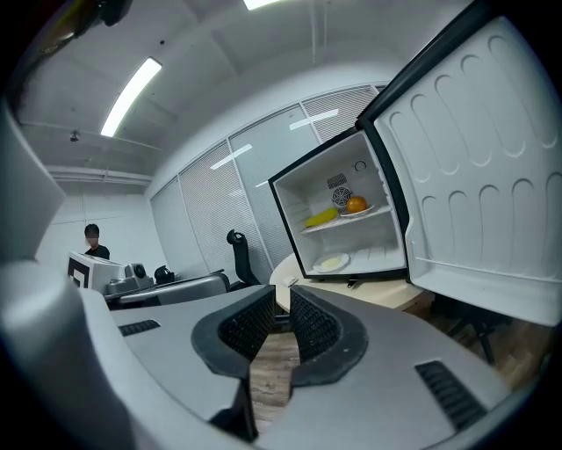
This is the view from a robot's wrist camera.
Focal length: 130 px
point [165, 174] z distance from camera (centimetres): 196.9
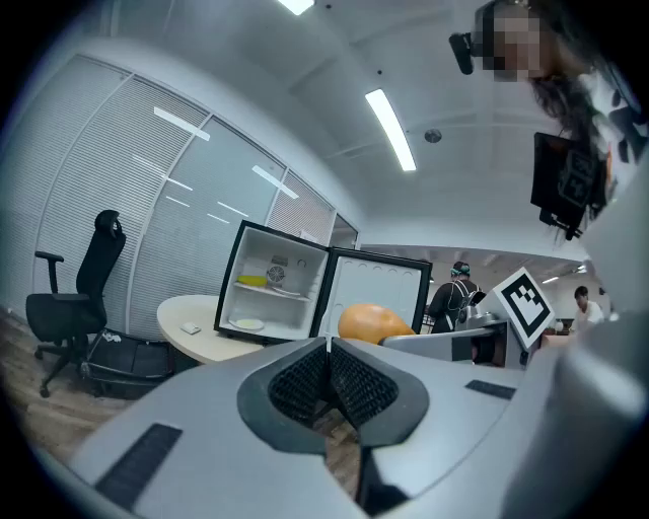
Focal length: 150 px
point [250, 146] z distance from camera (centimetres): 138.9
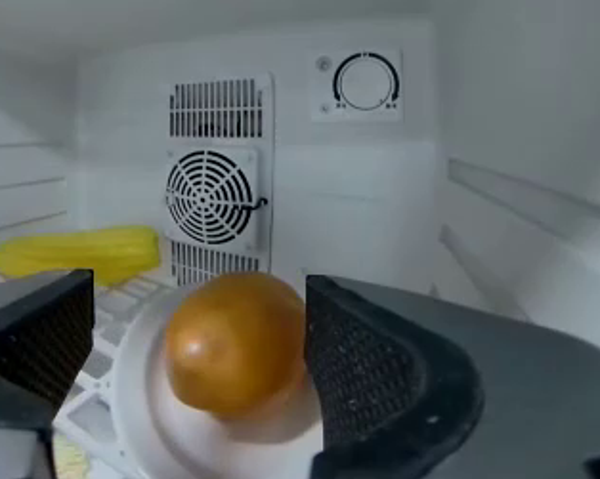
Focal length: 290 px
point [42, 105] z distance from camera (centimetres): 18.1
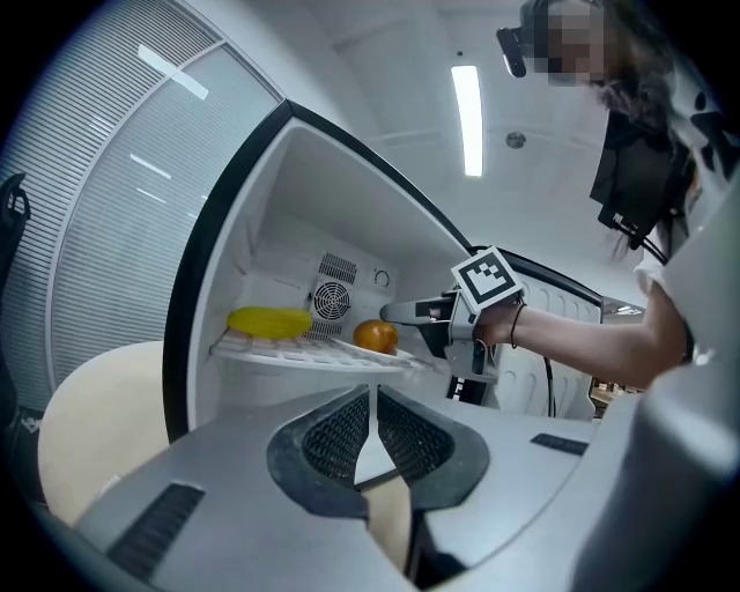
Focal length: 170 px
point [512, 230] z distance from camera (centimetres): 212.2
